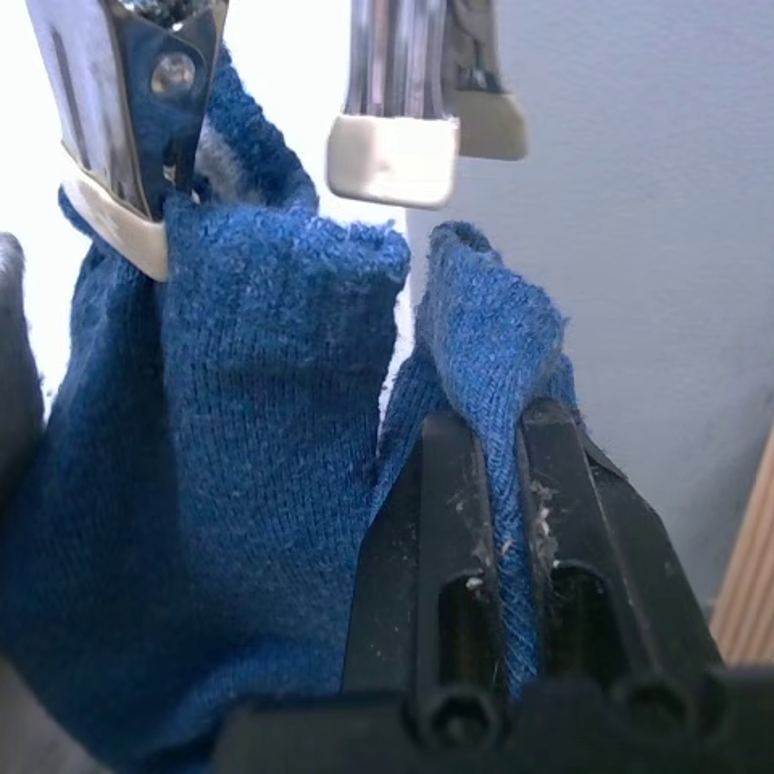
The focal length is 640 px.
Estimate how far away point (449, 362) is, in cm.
9.1
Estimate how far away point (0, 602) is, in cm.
10.5
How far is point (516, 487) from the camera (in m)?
0.076
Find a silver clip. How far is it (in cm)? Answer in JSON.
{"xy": [129, 63], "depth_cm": 8.1}
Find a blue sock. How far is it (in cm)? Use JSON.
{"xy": [168, 579], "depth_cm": 11.6}
